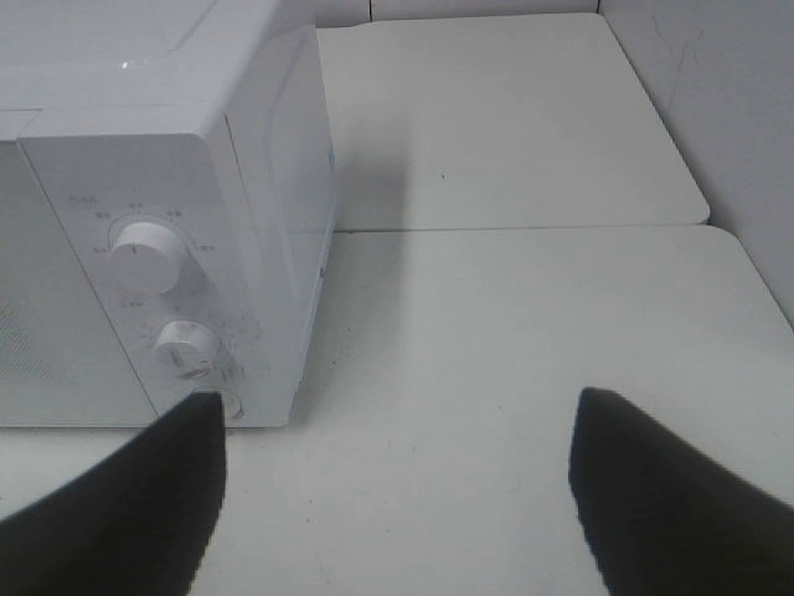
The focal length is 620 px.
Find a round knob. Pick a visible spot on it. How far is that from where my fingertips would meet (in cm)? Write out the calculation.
Where the fingertips would meet: pixel (398, 434), depth ≈ 12.0 cm
Round knob: pixel (147, 257), depth ≈ 32.4 cm
Forward = object depth - fingertip depth = 32.4 - 12.0 = 20.4 cm
Right of the fingertips ≈ -13.0 cm
Down from the fingertips ≈ -3.9 cm
Distance = √(forward² + right² + down²) = √(20.4² + (-13.0)² + (-3.9)²) = 24.5 cm
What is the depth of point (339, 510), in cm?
41.6
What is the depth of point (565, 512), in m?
0.407
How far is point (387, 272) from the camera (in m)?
0.597
